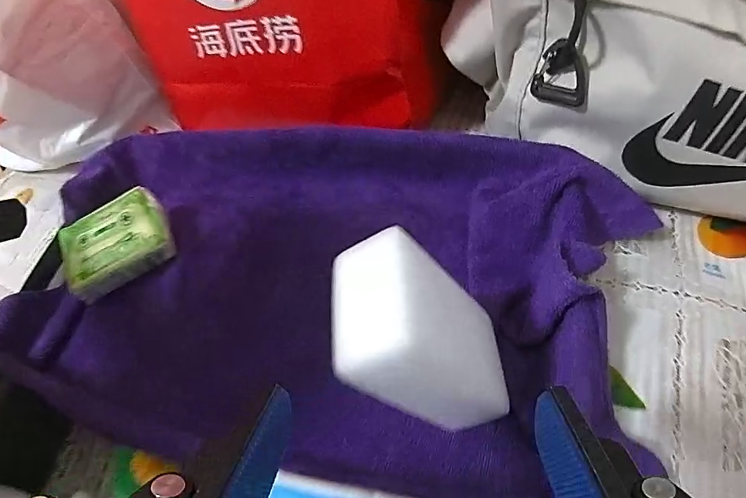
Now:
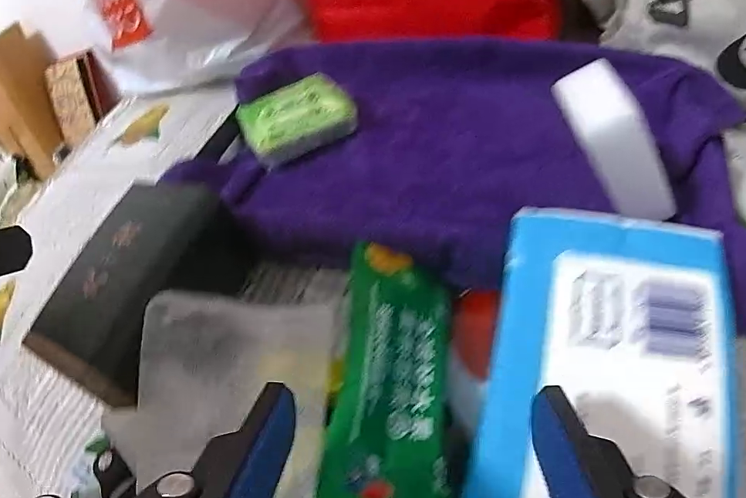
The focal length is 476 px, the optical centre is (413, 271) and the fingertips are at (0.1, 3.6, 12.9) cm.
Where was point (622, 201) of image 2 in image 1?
[417, 410]
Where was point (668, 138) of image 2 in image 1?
[530, 280]
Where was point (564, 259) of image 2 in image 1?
out of view
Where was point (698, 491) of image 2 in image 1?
out of view
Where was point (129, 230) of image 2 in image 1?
out of view
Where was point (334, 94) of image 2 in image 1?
[148, 216]
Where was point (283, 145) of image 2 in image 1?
[95, 281]
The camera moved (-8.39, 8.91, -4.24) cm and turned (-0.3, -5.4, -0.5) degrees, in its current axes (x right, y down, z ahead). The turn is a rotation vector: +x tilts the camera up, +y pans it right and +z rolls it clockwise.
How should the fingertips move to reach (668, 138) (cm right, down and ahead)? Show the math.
Match in image 1: (530, 280)
Lens distortion: too large to triangulate
Estimated depth ≈ 26.3 cm
Right of the camera ≈ 16.2 cm
Down from the camera ≈ -8.5 cm
From the fingertips = (right, down, depth) - fingertips = (16.2, -8.5, 26.3) - (0.1, 3.6, 12.9) = (16.1, -12.1, 13.4) cm
Between the fingers? no
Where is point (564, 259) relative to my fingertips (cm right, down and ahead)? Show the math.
Match in image 1: out of view, so can't triangulate
Estimated depth ≈ 16.8 cm
Right of the camera ≈ 5.5 cm
Down from the camera ≈ -0.5 cm
From the fingertips = (right, down, depth) - fingertips = (5.5, -0.5, 16.8) - (0.1, 3.6, 12.9) = (5.4, -4.1, 3.9) cm
Between the fingers? no
